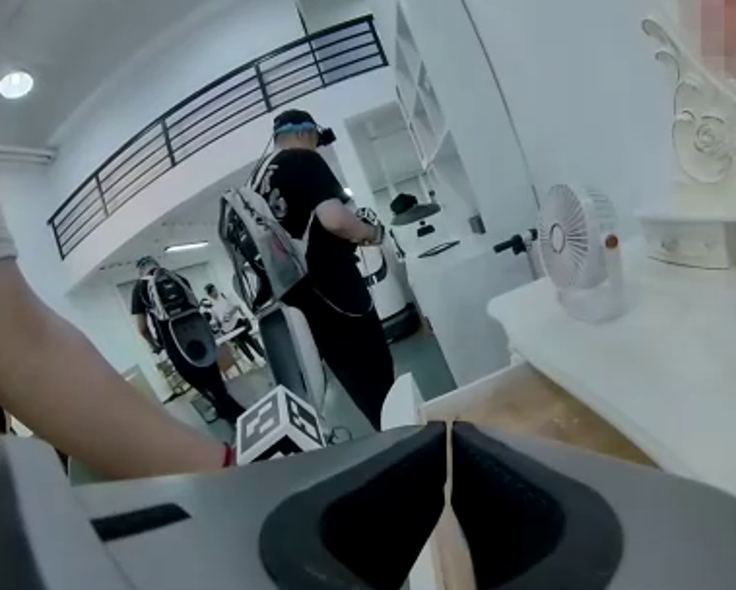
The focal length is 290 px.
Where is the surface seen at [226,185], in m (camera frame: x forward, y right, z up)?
(3.761, -1.931, 1.408)

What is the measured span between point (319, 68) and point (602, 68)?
12.341ft

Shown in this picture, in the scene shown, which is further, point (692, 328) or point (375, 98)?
point (375, 98)

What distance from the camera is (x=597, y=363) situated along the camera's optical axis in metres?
0.245

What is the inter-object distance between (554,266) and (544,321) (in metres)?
0.086

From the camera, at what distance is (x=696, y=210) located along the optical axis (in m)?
0.237

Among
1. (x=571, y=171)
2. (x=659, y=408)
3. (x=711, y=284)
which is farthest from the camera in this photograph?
(x=571, y=171)

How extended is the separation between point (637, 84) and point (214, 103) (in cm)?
458.5

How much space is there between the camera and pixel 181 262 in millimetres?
4815

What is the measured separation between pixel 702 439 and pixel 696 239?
0.325m

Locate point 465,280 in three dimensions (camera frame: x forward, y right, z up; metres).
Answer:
(1.112, 0.380, 0.056)

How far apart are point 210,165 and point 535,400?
14.319 ft

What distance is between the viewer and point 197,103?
348.6 cm

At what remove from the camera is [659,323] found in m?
0.233

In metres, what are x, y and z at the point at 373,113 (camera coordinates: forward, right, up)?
(3.174, -0.018, 2.147)

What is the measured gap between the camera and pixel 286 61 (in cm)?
318.3

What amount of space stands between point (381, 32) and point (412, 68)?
7.765ft

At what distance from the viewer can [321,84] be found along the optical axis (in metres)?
3.200

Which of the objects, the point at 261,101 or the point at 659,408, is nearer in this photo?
the point at 659,408

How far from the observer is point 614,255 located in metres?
0.245

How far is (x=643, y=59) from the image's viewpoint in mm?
273

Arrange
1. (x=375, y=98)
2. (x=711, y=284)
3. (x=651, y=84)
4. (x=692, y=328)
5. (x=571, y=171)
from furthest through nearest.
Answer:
(x=375, y=98) → (x=571, y=171) → (x=651, y=84) → (x=711, y=284) → (x=692, y=328)

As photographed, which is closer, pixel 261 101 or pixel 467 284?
pixel 467 284
